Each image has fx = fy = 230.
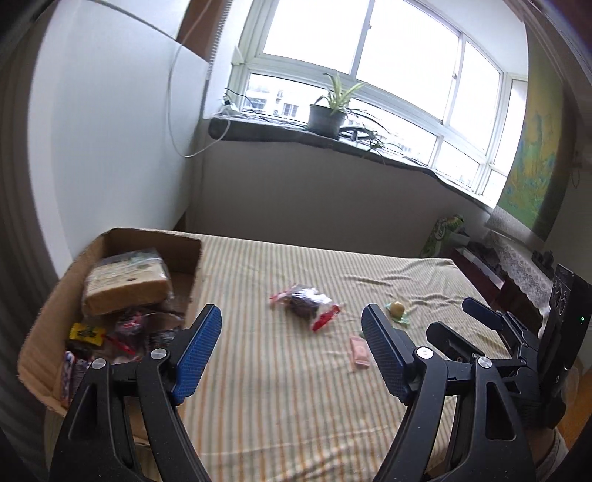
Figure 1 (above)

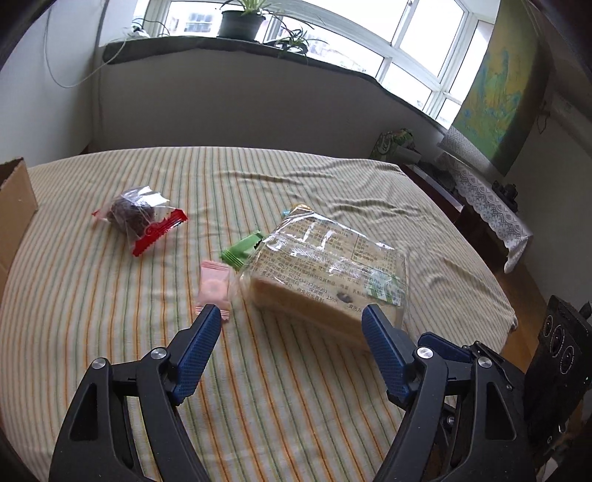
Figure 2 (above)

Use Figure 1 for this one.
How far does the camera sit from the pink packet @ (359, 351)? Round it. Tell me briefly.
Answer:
About 10 inches from the camera.
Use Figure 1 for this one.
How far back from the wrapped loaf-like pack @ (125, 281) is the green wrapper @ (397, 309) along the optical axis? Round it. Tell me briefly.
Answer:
5 inches farther.
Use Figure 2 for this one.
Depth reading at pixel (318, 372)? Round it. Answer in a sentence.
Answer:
It's roughly 5 inches from the lens.
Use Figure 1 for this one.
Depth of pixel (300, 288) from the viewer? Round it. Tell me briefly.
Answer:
Maybe 13 inches.
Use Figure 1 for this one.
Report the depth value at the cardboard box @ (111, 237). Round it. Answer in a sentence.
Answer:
It's roughly 10 inches from the lens.
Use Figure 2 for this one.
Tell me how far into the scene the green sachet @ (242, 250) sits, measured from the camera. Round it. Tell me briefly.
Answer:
About 7 inches from the camera.
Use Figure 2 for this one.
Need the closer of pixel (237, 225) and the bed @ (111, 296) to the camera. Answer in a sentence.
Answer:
That's the bed @ (111, 296).
